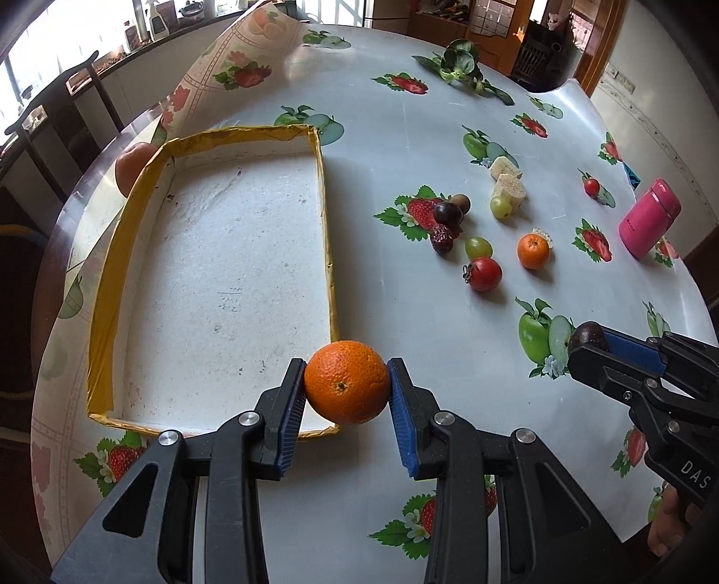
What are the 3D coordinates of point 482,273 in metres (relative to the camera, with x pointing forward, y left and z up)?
(0.206, -0.111, 0.018)

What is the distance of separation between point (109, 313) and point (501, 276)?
0.332 meters

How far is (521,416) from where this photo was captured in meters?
0.171

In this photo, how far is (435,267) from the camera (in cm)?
23.4

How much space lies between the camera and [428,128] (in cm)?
31.3

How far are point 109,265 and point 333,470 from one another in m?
0.240

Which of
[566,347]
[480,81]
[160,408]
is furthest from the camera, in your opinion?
[480,81]

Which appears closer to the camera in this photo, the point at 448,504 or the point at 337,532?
the point at 448,504

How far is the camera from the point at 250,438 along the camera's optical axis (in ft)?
0.238

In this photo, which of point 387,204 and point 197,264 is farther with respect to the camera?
point 387,204

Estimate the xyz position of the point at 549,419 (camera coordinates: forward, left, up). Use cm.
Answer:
(16.7, -16.9, -10.4)

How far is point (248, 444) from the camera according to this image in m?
0.070

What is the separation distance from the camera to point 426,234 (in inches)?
9.83

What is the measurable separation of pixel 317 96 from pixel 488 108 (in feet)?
0.979

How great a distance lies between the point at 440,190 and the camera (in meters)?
0.279

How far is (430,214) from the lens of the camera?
0.262m

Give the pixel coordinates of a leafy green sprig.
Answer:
[463, 67]

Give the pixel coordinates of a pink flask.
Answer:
[649,218]

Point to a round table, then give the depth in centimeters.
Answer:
(427, 341), 20.3 centimeters

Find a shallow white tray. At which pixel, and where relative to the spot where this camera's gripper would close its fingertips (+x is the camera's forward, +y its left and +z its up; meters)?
[215, 279], offset (0.086, 0.109, 0.048)

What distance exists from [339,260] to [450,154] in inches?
8.54
